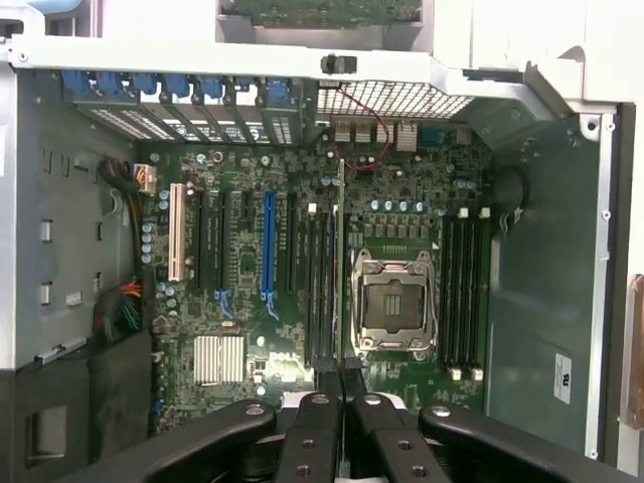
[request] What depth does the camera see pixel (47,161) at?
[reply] About 23.7 cm.
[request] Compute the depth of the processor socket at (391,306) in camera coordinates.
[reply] Maybe 36.6 cm.
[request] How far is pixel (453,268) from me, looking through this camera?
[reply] Around 36.7 cm.
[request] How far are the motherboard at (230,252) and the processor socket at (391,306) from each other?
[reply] The distance is about 15.6 cm.
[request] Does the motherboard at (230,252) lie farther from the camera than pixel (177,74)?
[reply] yes
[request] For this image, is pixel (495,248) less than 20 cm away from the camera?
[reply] no
